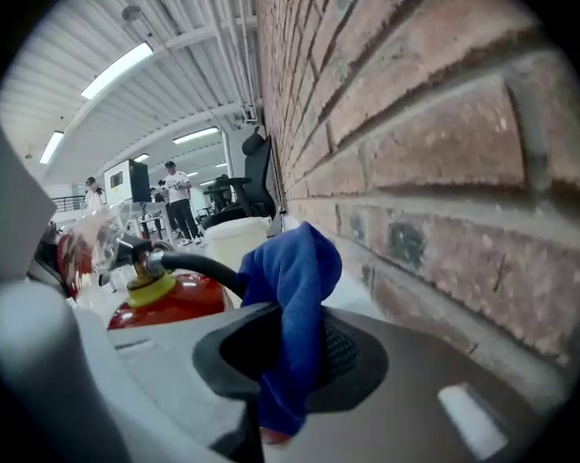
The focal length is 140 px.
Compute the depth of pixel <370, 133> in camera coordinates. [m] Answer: about 0.098 meters
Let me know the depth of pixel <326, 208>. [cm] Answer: about 25.5 centimeters
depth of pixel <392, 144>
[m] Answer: about 0.080 meters
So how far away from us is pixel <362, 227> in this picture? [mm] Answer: about 148 millimeters
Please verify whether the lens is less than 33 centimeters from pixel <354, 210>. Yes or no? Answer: yes
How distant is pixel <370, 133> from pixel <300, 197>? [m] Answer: about 0.391 meters
